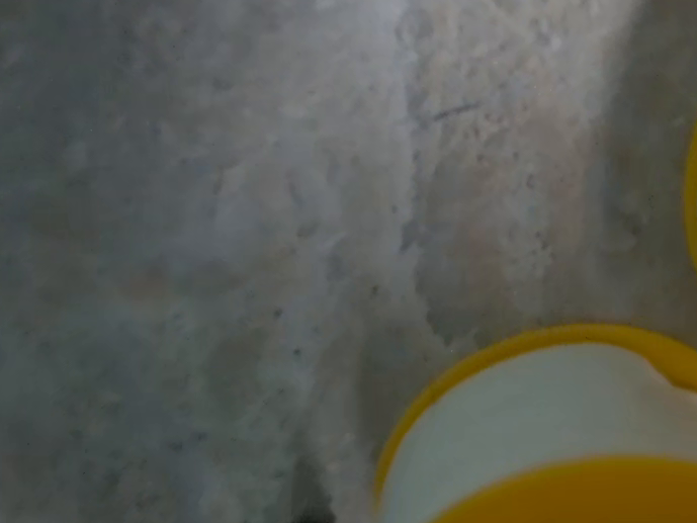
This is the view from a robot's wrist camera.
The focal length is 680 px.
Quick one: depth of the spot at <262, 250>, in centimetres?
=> 9.2 cm, roughly.
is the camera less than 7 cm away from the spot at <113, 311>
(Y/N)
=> N
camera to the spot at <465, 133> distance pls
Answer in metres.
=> Roughly 0.079 m.
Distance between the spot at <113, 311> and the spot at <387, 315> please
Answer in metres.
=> It's about 0.034 m.
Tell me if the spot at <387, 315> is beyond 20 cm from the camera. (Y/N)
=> N
